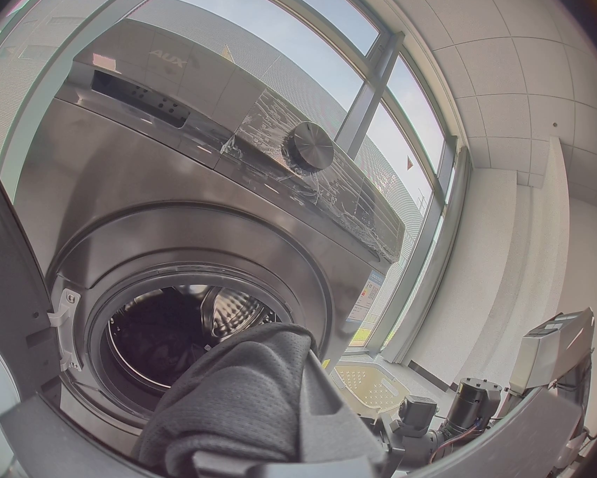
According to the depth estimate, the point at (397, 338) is 1670mm from the camera.
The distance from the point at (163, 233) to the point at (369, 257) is 313mm.
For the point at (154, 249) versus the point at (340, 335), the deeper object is the point at (340, 335).
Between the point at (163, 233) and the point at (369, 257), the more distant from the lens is the point at (369, 257).
